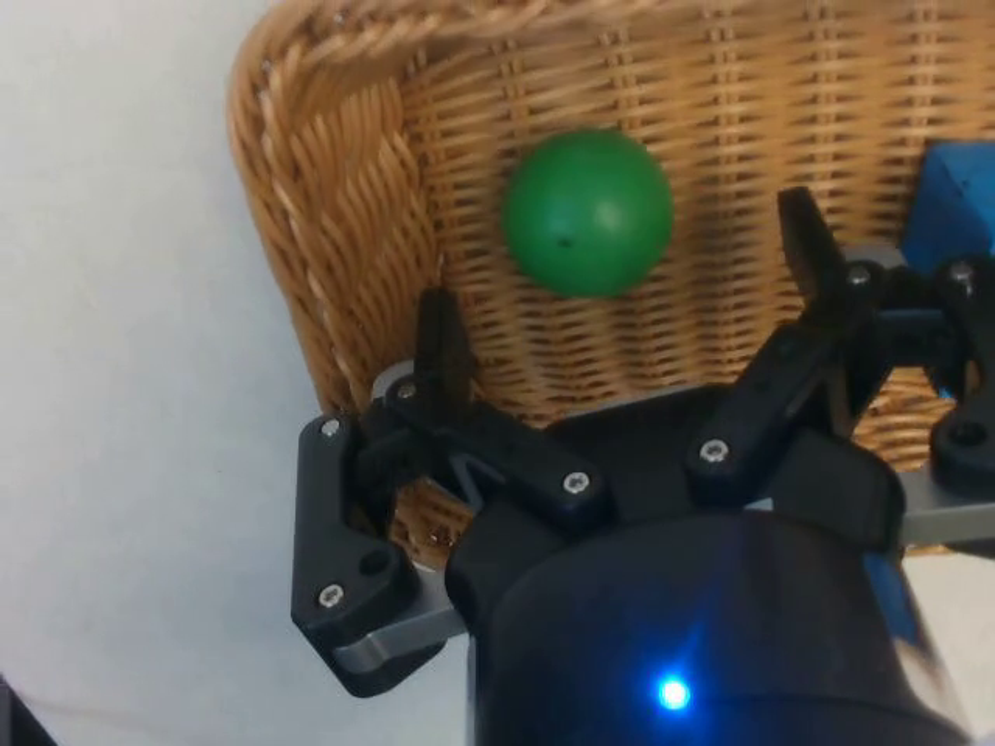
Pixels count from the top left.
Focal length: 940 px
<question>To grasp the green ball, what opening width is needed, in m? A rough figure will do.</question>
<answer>Approx. 0.05 metres</answer>
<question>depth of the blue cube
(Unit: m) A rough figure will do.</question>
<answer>Approx. 0.24 metres</answer>
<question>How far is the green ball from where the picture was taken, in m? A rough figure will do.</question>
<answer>Approx. 0.24 metres</answer>
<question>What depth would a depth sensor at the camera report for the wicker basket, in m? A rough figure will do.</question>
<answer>Approx. 0.24 metres</answer>
